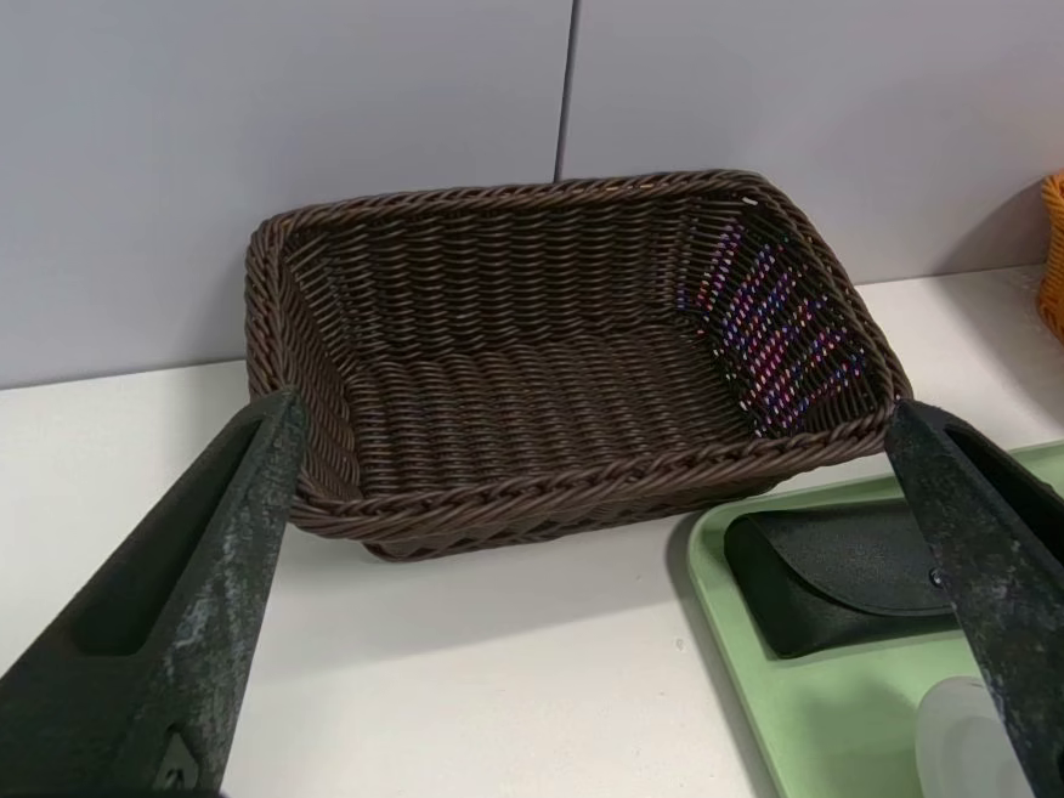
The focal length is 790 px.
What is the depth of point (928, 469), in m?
0.110
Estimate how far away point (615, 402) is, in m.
0.464
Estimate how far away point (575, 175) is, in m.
0.437
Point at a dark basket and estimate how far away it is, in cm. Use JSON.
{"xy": [559, 510], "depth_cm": 33.9}
